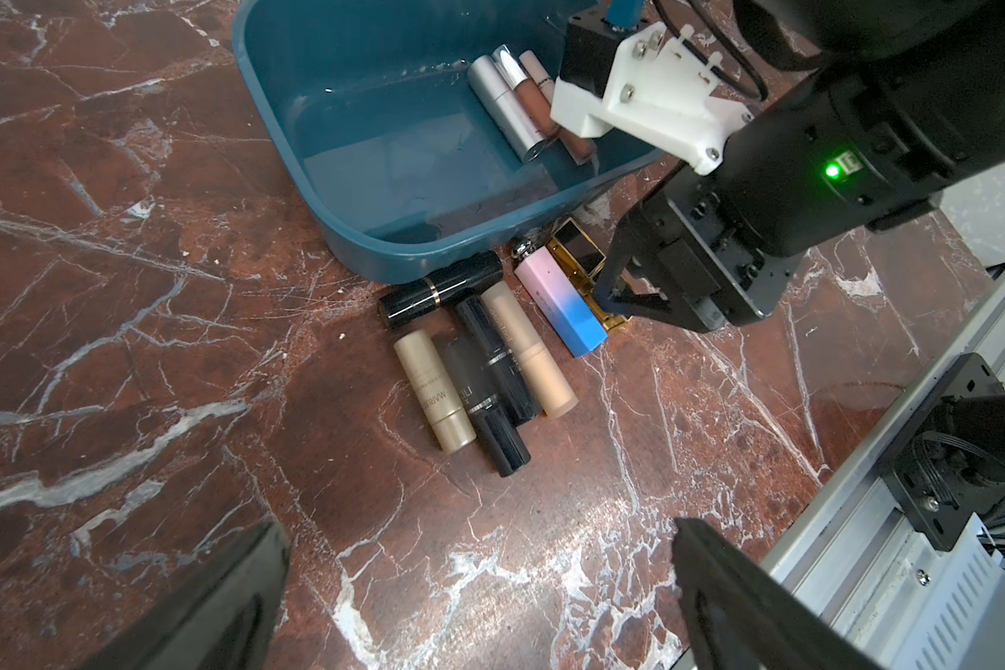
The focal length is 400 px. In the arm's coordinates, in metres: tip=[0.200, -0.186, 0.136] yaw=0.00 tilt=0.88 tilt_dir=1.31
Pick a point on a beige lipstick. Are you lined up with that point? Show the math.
Beige lipstick: pixel (434, 392)
Going straight down, the gripper lands at: (403, 506)
Gap right in the picture ≈ 0.011 m
Gap up in the picture ≈ 0.054 m
Picture right, in the arm's axes = (cos(yaw), sin(yaw)) = (cos(0.00), sin(0.00)) = (1.000, 0.000)
Picture up, in the arm's axes = (-sin(yaw), cos(yaw)) = (0.000, 1.000)
Move = gap right × picture right + gap up × picture up = 0.011 × (1.000, 0.000) + 0.054 × (0.000, 1.000) = (0.011, 0.054) m
Target = tip + move = (0.200, -0.186) + (0.011, 0.054) = (0.211, -0.132) m
Length of the move = √(0.011² + 0.054²) = 0.055 m
Lined up (within 0.02 m)? 0.055 ≥ 0.02, so no
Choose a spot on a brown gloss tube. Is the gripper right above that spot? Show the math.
Brown gloss tube: pixel (532, 93)
Going straight down, the gripper lands at: (403, 506)
Gap right in the picture ≈ 0.074 m
Gap up in the picture ≈ 0.265 m
Picture right, in the arm's axes = (cos(yaw), sin(yaw)) = (cos(0.00), sin(0.00)) = (1.000, 0.000)
Picture up, in the arm's axes = (-sin(yaw), cos(yaw)) = (0.000, 1.000)
Move = gap right × picture right + gap up × picture up = 0.074 × (1.000, 0.000) + 0.265 × (0.000, 1.000) = (0.074, 0.265) m
Target = tip + move = (0.200, -0.186) + (0.074, 0.265) = (0.274, 0.079) m
Length of the move = √(0.074² + 0.265²) = 0.275 m
Lined up (within 0.02 m)? 0.275 ≥ 0.02, so no
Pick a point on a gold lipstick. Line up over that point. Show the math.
Gold lipstick: pixel (578, 250)
Going straight down, the gripper lands at: (403, 506)
Gap right in the picture ≈ 0.107 m
Gap up in the picture ≈ 0.150 m
Picture right, in the arm's axes = (cos(yaw), sin(yaw)) = (cos(0.00), sin(0.00)) = (1.000, 0.000)
Picture up, in the arm's axes = (-sin(yaw), cos(yaw)) = (0.000, 1.000)
Move = gap right × picture right + gap up × picture up = 0.107 × (1.000, 0.000) + 0.150 × (0.000, 1.000) = (0.107, 0.150) m
Target = tip + move = (0.200, -0.186) + (0.107, 0.150) = (0.307, -0.036) m
Length of the move = √(0.107² + 0.150²) = 0.184 m
Already lined up (within 0.02 m)? 0.184 ≥ 0.02, so no
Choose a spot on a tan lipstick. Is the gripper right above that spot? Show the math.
Tan lipstick: pixel (529, 350)
Going straight down, the gripper lands at: (403, 506)
Gap right in the picture ≈ 0.067 m
Gap up in the picture ≈ 0.080 m
Picture right, in the arm's axes = (cos(yaw), sin(yaw)) = (cos(0.00), sin(0.00)) = (1.000, 0.000)
Picture up, in the arm's axes = (-sin(yaw), cos(yaw)) = (0.000, 1.000)
Move = gap right × picture right + gap up × picture up = 0.067 × (1.000, 0.000) + 0.080 × (0.000, 1.000) = (0.067, 0.080) m
Target = tip + move = (0.200, -0.186) + (0.067, 0.080) = (0.267, -0.106) m
Length of the move = √(0.067² + 0.080²) = 0.104 m
Lined up (within 0.02 m)? 0.104 ≥ 0.02, so no
